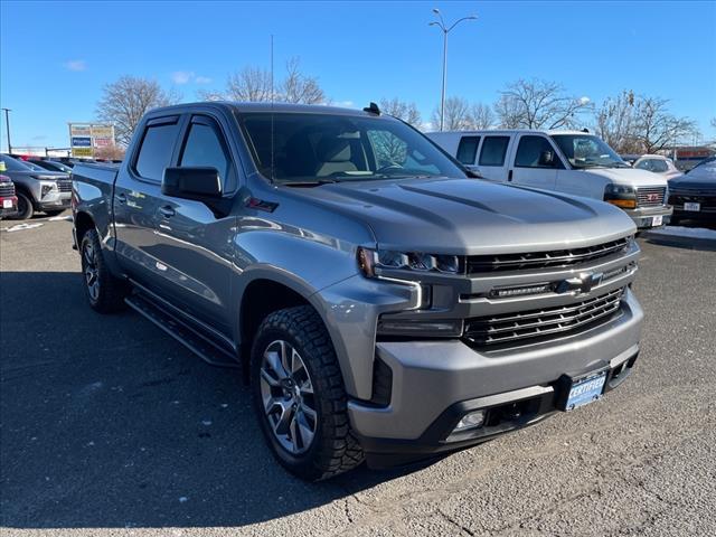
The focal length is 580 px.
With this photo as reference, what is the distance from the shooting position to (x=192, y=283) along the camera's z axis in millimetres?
3834

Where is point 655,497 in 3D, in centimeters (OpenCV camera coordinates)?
(141, 109, 278)

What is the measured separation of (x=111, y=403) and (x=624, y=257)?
10.7ft

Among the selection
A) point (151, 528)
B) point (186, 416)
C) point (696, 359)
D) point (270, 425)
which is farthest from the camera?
point (696, 359)

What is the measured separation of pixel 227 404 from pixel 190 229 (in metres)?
1.17

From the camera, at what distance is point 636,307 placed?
3.19 metres

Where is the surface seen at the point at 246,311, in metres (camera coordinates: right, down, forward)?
(-0.63, 0.24, 3.31)

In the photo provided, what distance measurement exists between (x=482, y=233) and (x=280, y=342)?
3.78 feet

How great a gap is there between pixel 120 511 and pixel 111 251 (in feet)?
10.4

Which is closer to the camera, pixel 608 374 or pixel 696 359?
pixel 608 374

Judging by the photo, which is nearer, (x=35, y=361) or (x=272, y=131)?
(x=272, y=131)

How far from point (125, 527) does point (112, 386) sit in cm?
170

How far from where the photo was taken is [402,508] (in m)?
2.73

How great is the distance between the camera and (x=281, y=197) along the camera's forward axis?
301 centimetres

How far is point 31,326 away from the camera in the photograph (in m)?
5.61

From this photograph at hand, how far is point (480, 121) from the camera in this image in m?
55.1

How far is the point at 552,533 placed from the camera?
252 cm

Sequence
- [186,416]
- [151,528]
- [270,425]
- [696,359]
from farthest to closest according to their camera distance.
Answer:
1. [696,359]
2. [186,416]
3. [270,425]
4. [151,528]

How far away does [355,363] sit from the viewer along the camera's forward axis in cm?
242

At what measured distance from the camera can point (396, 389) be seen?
7.64 feet

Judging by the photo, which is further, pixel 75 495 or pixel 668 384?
pixel 668 384

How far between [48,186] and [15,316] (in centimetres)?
982

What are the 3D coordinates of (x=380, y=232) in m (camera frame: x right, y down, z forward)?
(0.10, -0.15, 2.43)
